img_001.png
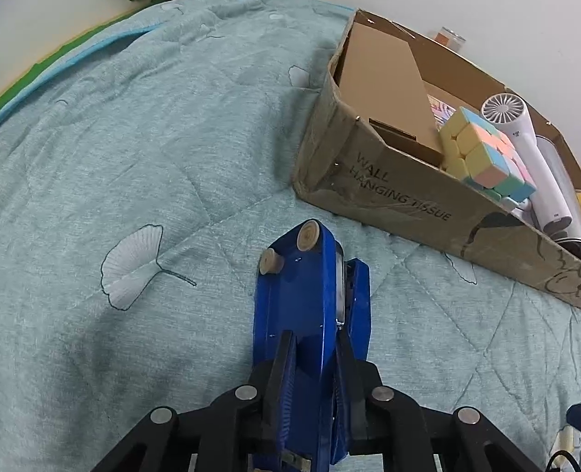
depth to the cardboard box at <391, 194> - 171 millimetres
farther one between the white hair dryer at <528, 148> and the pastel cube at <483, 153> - the white hair dryer
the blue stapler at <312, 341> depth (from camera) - 107 millimetres
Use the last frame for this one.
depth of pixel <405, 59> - 253 millimetres
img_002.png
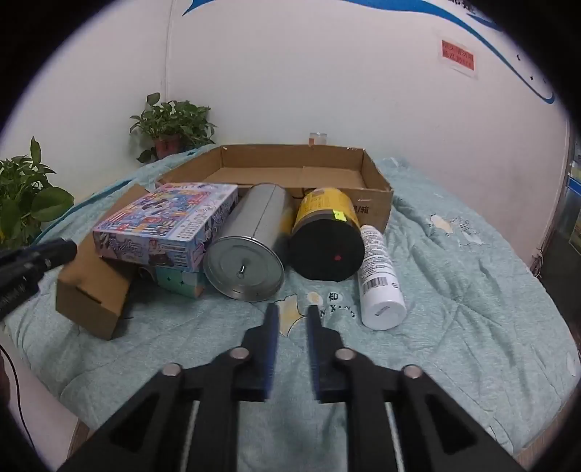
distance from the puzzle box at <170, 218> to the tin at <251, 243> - 98 millimetres
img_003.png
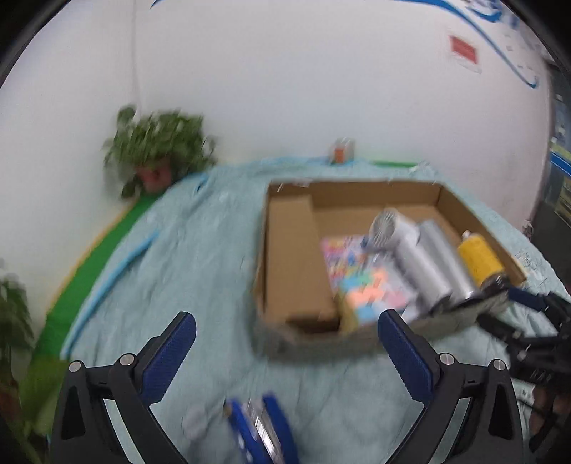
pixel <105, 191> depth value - 607 millimetres
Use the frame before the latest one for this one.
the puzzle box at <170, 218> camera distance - 214 millimetres
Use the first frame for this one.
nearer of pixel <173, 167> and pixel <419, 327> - pixel <419, 327>
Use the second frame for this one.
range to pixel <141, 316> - 207 millimetres
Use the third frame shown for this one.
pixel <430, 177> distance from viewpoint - 703 millimetres
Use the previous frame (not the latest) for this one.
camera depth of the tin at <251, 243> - 206 millimetres
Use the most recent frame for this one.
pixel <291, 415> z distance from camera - 189 millimetres
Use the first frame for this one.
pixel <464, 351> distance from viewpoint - 162 millimetres
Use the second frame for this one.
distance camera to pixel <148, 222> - 200 millimetres
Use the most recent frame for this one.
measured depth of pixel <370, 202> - 492 millimetres
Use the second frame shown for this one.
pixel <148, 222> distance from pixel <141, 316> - 108 millimetres
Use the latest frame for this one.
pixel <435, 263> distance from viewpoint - 243 millimetres
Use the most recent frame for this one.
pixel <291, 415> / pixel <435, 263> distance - 260 millimetres
